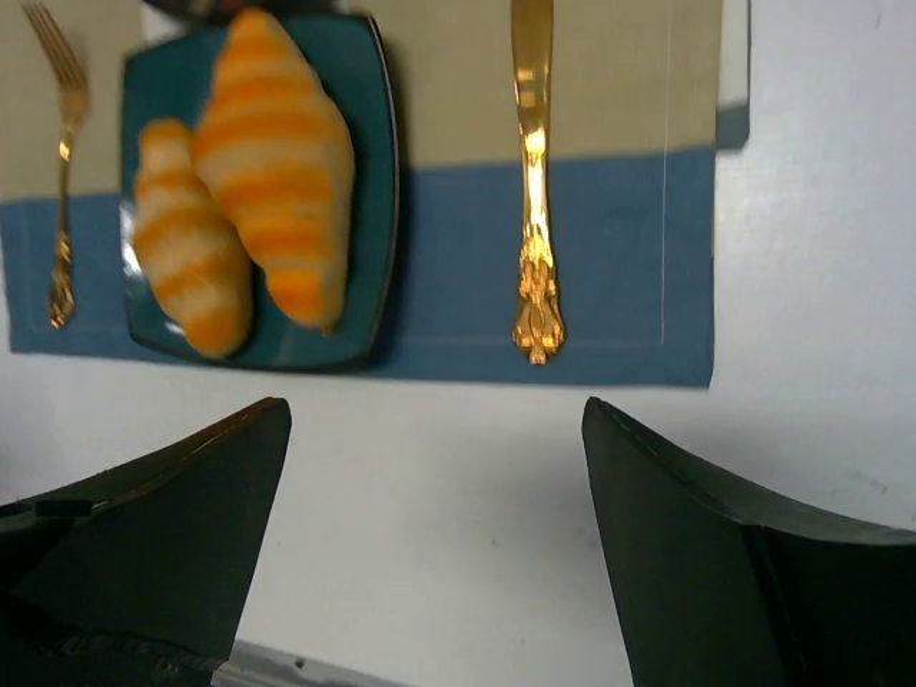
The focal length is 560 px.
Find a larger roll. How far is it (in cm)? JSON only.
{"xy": [276, 165], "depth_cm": 25.4}
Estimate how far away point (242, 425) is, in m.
0.123
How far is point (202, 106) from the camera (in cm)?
30.8
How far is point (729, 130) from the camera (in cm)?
23.3
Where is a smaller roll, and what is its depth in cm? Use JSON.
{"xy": [186, 265], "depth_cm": 28.9}
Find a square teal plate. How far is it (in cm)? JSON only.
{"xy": [375, 129], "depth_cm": 27.1}
